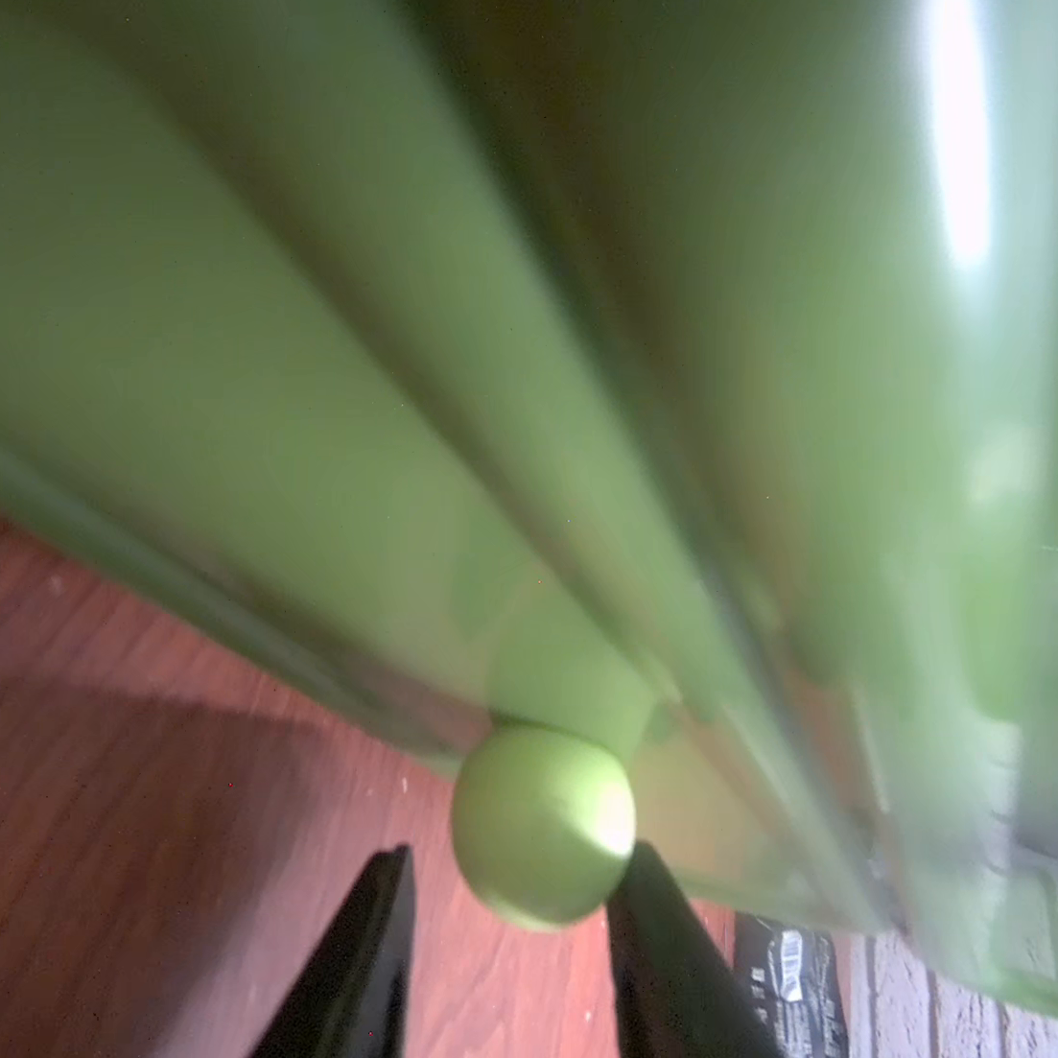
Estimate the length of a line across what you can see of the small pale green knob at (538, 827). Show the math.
Physical span ≈ 2.3 cm
Opposite edges: (453, 799), (628, 858)
Span in the image = √((628 − 453)² + (858 − 799)²) = 185 px
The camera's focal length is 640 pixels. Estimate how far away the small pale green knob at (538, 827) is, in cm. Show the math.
Depth = focal length × physical span ÷ span in the image = 640 × 2.3 ÷ 185 = 8.0 cm
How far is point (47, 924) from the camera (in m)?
0.072
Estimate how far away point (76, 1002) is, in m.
0.073
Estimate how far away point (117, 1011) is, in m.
0.077
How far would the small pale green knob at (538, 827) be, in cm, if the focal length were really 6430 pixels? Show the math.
Depth = focal length × physical span ÷ span in the image = 6430 × 2.3 ÷ 185 = 79.9 cm
